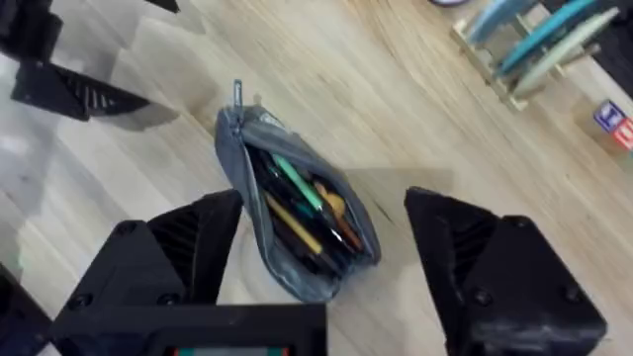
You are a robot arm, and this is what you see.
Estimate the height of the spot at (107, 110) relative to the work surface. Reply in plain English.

Its height is 3.7 inches.

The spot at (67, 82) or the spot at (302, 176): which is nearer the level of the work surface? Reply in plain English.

It's the spot at (302, 176).

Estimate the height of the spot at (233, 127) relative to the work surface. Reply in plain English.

It's 3.6 inches up.

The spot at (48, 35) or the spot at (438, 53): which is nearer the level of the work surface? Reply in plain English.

The spot at (438, 53) is lower.

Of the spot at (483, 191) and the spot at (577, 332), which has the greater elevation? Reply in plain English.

The spot at (577, 332) is higher.

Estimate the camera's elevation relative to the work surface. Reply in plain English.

The camera is at 17.1 inches.

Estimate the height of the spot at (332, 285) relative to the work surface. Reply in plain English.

It's 1.6 inches up.

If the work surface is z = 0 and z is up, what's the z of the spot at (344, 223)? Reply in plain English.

Its height is 1.1 inches.

